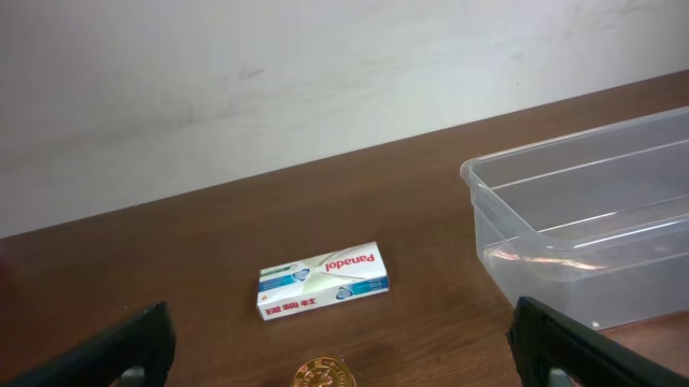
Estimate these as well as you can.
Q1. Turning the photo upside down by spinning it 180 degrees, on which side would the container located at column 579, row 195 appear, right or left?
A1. left

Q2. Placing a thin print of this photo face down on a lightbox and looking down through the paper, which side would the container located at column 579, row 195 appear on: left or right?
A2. left

